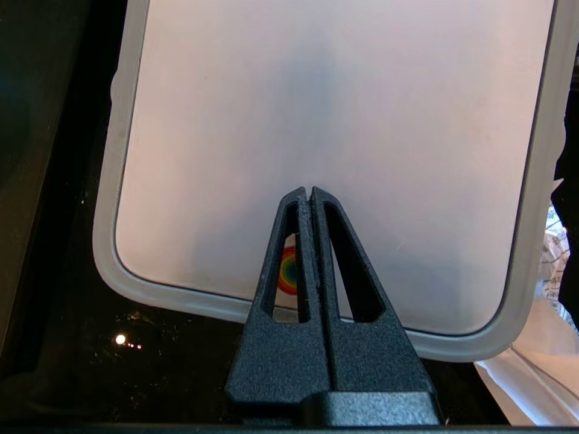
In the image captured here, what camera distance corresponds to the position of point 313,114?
0.116 m

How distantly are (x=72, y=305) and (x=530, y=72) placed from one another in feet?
0.866

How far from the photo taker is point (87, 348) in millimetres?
239

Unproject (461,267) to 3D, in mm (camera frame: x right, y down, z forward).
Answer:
(51, 15, 115)

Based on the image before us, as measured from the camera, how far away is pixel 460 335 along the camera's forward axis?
0.386 ft

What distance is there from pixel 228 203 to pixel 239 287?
1.05 inches

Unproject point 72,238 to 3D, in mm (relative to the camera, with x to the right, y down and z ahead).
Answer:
(-139, 14, 239)

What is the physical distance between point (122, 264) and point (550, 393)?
0.224m

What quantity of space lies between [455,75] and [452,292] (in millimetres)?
64

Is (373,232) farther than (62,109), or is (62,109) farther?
(62,109)

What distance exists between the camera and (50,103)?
23.8 cm

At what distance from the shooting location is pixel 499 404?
0.686 feet

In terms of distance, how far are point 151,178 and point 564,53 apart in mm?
130

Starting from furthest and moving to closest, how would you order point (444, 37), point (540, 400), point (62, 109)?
point (62, 109) → point (540, 400) → point (444, 37)

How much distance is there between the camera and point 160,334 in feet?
0.776

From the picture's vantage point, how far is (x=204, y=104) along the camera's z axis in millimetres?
119

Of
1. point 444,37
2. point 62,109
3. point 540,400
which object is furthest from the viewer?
point 62,109

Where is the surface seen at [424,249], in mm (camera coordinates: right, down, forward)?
(40, 10, 115)

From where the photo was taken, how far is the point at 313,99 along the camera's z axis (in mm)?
116

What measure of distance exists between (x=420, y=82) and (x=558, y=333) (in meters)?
0.170

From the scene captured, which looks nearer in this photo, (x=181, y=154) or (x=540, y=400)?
(x=181, y=154)

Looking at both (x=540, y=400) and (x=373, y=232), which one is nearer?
(x=373, y=232)

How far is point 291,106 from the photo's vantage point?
0.117 metres
